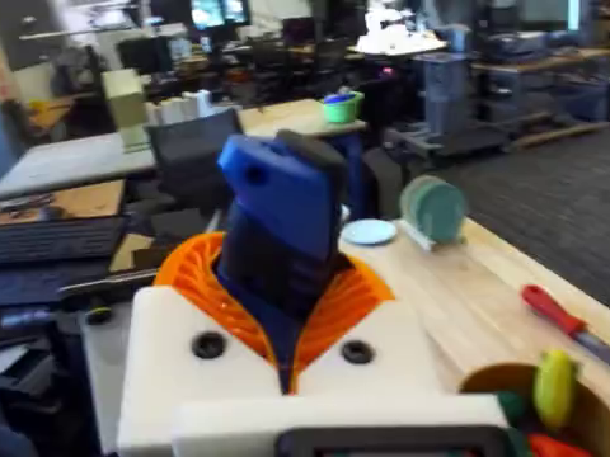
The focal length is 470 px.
| camera-nearest of the spot at [99, 230] and the spot at [37, 89] | The spot at [99, 230] |
| camera-nearest of the spot at [139, 85] and the spot at [592, 66] | The spot at [139, 85] |
| camera-nearest of the spot at [516, 132] and the spot at [555, 24] | The spot at [516, 132] |
| depth at the spot at [464, 75] | 400 centimeters |
| Euclidean distance the spot at [555, 24] to the spot at [139, 85] | 446 centimeters |
